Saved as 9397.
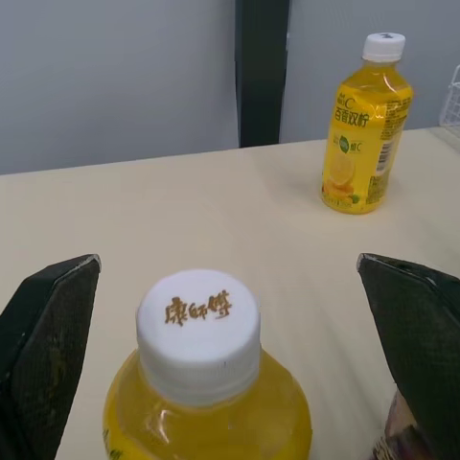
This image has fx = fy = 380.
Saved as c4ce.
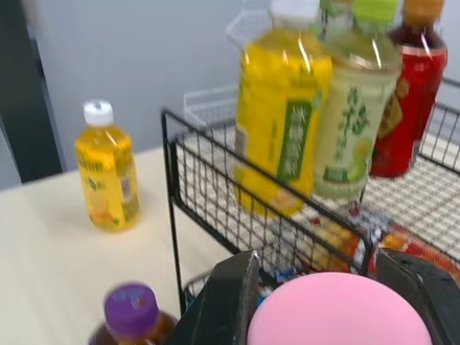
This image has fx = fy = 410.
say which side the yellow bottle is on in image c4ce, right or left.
left
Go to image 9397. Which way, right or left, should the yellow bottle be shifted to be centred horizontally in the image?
left
